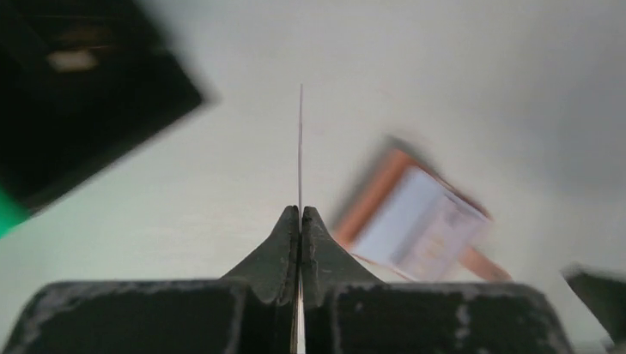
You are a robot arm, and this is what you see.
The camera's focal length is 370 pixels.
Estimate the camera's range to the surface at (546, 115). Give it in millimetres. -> 352 mm
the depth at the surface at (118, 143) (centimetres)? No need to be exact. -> 23 cm
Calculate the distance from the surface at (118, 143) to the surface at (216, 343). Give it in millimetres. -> 237 mm
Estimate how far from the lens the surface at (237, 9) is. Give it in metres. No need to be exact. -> 0.26 m
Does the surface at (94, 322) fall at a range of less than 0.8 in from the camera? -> no
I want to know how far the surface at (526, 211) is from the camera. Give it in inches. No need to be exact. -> 15 in
